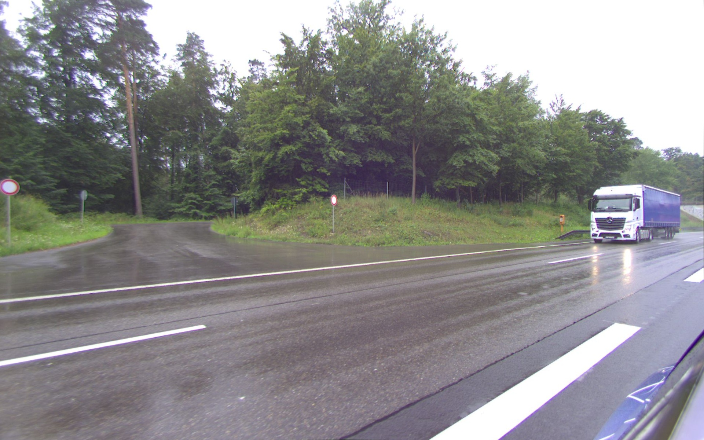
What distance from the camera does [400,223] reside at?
2234 centimetres

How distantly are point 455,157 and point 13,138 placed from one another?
3971 centimetres

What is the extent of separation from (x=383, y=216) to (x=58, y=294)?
1712 centimetres

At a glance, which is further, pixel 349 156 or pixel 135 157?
pixel 135 157

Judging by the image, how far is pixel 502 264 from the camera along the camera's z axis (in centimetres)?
1194

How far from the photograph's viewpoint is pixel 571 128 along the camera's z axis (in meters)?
44.2

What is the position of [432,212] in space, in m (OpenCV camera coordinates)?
(6.00, -0.20, 25.49)

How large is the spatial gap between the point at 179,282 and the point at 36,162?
121ft

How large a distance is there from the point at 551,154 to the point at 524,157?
1011 cm

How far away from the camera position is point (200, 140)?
50.3m

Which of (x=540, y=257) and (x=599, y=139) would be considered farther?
(x=599, y=139)

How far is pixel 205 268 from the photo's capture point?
10.4m

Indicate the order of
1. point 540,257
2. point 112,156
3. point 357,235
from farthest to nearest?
point 112,156 > point 357,235 > point 540,257

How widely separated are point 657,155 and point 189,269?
92827mm

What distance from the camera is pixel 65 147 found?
3966cm

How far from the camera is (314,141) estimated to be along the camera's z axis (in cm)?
2521

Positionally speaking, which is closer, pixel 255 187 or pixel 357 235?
pixel 357 235

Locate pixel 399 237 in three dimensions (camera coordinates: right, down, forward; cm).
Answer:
(297, 121, 2090)

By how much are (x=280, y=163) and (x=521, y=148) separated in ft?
73.2

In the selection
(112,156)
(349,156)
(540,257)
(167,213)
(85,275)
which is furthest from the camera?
(167,213)

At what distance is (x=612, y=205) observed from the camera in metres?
24.8

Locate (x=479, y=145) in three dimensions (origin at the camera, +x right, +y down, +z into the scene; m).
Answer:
(10.81, -5.51, 29.75)

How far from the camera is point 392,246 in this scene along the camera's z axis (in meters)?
20.1
